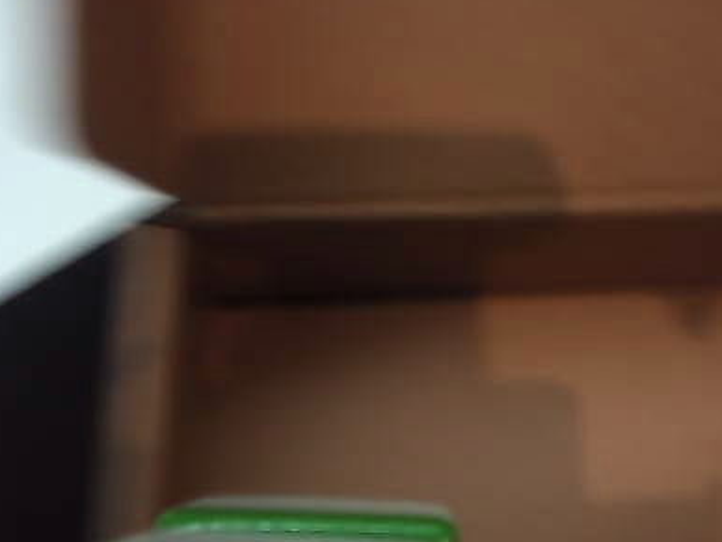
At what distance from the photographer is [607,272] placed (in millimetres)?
228

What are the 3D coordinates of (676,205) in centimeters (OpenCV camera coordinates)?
(7.1, -1.5, 18.9)

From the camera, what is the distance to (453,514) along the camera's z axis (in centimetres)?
22.4

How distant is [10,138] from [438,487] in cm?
16.2

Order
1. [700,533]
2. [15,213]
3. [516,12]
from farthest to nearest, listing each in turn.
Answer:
1. [15,213]
2. [700,533]
3. [516,12]

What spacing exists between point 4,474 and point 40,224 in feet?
0.235

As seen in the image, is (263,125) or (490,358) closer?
(263,125)

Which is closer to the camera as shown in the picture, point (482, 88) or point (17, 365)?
point (482, 88)

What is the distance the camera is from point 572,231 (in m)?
0.200

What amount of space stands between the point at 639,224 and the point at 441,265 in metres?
0.052

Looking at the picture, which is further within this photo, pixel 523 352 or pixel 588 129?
pixel 523 352

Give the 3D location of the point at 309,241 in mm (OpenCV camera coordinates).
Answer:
(-12, -7, 202)

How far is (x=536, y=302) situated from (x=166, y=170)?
0.370 ft

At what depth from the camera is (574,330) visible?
0.788ft

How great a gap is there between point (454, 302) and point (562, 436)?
0.158ft

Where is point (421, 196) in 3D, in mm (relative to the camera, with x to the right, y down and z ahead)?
(14, -17, 189)

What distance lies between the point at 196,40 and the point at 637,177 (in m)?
0.103

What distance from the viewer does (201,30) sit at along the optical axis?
18.2cm

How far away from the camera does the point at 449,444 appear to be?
22.9 cm

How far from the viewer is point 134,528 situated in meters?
0.165

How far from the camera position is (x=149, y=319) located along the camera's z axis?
0.177 m

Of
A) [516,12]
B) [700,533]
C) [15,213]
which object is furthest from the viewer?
[15,213]

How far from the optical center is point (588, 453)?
23.0 centimetres
